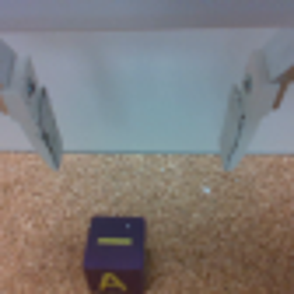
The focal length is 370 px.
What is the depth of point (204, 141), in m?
0.304
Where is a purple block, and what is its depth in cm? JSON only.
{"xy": [113, 264], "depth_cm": 20.8}
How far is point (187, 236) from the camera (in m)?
0.259
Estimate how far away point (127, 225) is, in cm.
22.5
